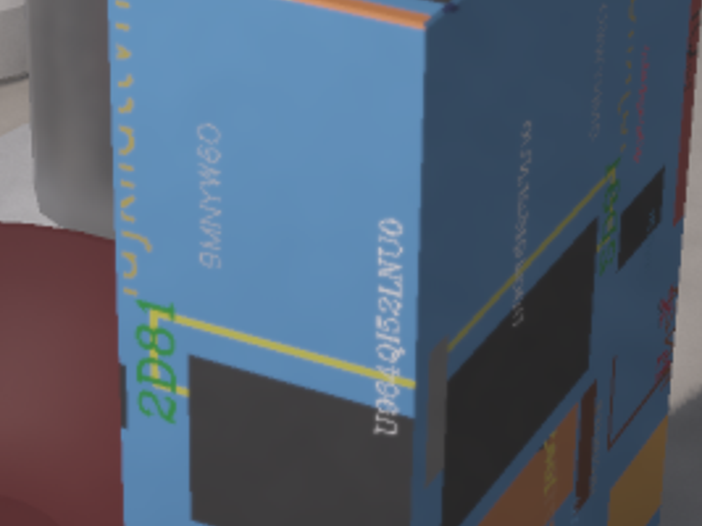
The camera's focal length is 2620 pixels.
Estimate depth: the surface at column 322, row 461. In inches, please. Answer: 20.1 inches
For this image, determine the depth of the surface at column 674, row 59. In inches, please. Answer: 23.3 inches
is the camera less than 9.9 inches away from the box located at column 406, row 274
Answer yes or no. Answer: No
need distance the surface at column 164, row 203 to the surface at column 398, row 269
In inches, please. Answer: 2.0 inches
